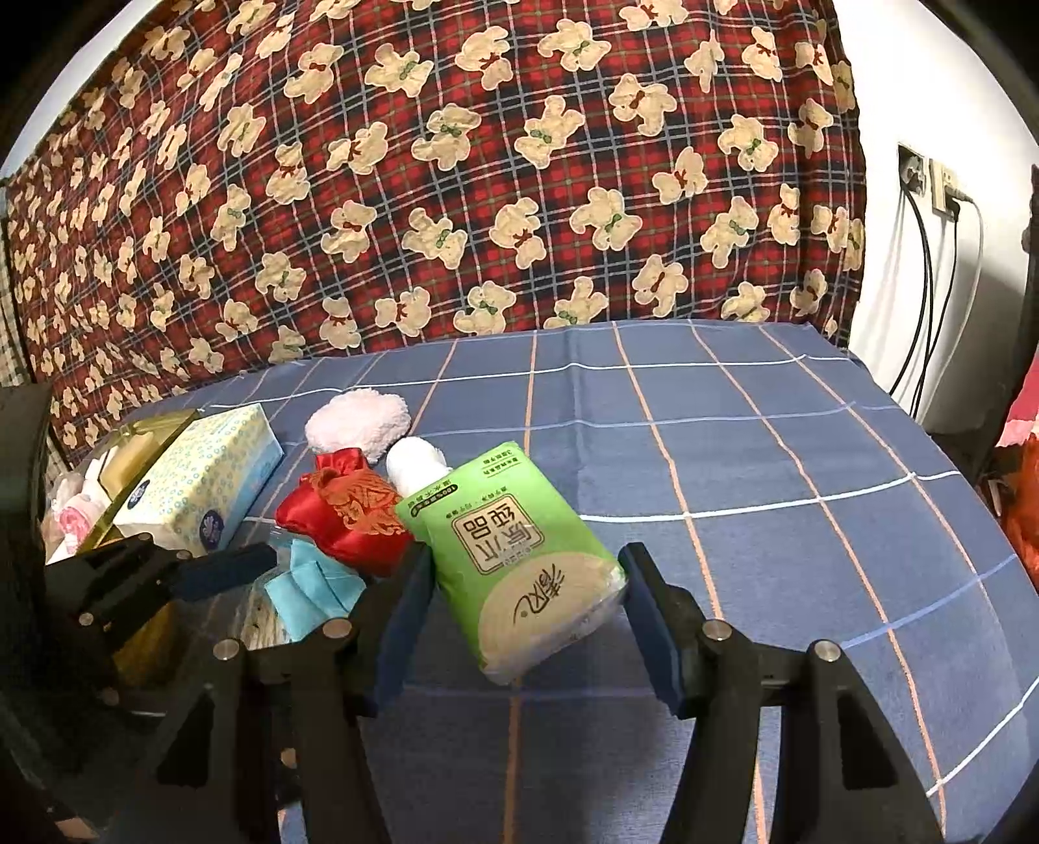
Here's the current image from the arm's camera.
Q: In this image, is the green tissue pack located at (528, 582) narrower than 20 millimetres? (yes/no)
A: No.
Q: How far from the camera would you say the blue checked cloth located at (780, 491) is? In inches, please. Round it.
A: 8 inches.
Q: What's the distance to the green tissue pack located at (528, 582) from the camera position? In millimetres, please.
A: 106 millimetres.
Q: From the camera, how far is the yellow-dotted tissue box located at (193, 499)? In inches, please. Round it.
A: 7 inches.
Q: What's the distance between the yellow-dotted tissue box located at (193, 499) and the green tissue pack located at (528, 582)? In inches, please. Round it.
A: 9 inches.
